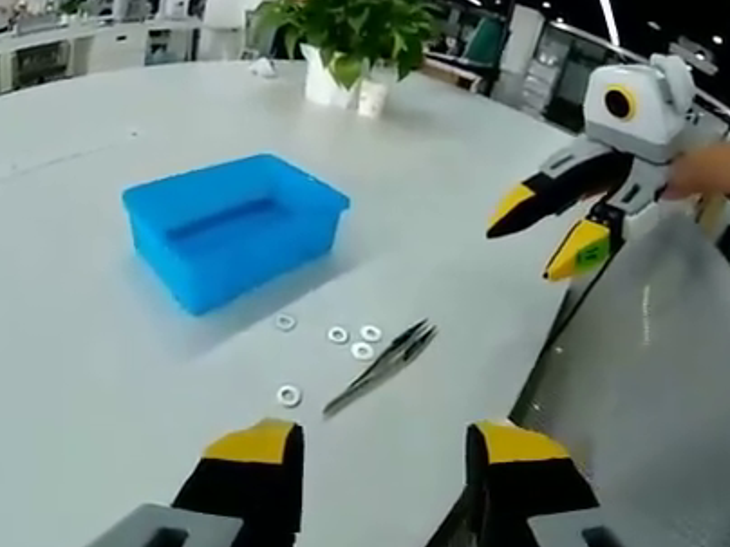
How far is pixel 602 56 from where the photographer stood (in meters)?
4.286

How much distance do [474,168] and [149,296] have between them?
0.588m

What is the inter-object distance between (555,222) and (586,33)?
5972 millimetres

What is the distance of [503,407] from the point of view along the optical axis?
0.251 m

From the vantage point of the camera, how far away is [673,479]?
0.459 ft

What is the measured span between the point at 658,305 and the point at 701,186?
0.374ft

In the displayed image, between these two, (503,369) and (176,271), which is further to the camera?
(503,369)

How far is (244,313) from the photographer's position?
271mm

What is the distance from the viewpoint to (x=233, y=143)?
0.515m

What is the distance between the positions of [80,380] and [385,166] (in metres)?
0.489

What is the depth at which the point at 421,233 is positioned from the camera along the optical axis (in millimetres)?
423

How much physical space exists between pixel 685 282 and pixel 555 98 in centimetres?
609.3

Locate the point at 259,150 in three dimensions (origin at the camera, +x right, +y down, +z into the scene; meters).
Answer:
(-0.151, -0.172, 0.508)

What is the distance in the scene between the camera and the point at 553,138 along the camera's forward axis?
1272 millimetres

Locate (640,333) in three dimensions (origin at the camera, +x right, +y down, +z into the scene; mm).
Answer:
(231, 54, 260)

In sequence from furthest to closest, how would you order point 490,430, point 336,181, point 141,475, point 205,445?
point 336,181
point 205,445
point 141,475
point 490,430

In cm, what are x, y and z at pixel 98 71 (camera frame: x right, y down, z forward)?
(-190.2, -138.1, 191.9)

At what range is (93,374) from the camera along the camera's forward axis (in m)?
0.193

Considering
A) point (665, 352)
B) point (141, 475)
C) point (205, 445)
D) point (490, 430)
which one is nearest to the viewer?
point (490, 430)

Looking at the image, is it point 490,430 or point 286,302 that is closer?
point 490,430

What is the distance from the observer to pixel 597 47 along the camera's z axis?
4.261 meters

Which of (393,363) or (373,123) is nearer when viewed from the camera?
(393,363)

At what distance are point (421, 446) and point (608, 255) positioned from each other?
0.175 metres
